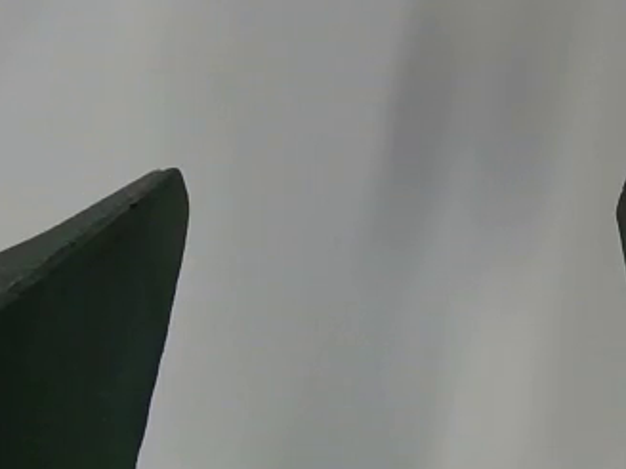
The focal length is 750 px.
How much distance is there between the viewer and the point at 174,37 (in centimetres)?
31.3

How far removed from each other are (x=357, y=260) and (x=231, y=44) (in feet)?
0.33

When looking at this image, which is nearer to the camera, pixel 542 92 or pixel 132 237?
pixel 132 237

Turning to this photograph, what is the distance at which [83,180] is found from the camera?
323 millimetres

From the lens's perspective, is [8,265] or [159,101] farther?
[159,101]

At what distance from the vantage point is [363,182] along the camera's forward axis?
11.66 inches

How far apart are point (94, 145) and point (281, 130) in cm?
8.0

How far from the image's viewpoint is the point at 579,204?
0.28 m

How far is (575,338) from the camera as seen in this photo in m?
0.28

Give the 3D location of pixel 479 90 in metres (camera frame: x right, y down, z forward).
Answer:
(0.065, -0.056, 0.285)

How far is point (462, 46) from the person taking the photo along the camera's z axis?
28.6cm

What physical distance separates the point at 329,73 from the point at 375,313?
9.8 centimetres

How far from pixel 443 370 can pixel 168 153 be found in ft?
0.47

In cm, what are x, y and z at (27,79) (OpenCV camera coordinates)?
(-12.0, -6.6, 32.8)

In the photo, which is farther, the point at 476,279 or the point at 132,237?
the point at 476,279

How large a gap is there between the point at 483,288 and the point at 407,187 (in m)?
0.05

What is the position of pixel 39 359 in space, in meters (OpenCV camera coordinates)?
(-0.033, 0.015, 0.097)

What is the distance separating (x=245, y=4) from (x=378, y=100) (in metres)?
0.07

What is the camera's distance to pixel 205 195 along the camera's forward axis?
12.24 inches

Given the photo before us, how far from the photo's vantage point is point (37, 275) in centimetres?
9.5

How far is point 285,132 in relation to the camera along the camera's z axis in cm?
30.3
